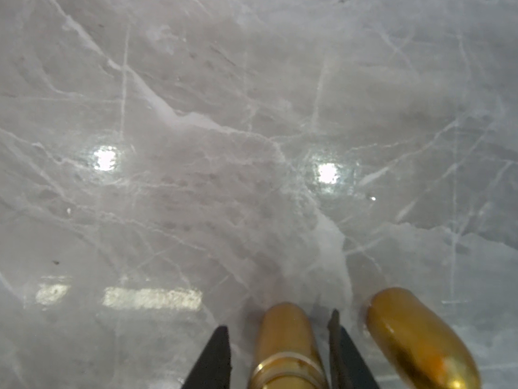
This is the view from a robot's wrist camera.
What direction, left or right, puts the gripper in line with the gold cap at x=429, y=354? right
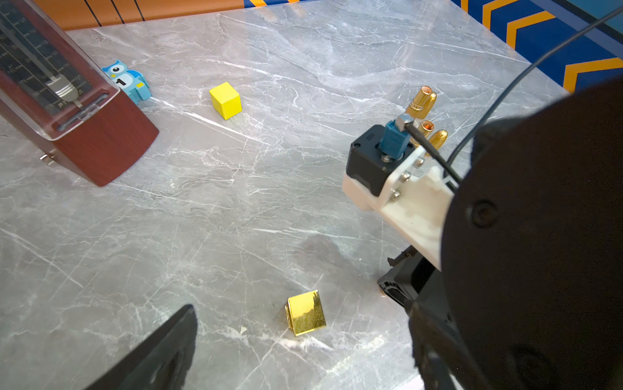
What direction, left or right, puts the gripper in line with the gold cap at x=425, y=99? right
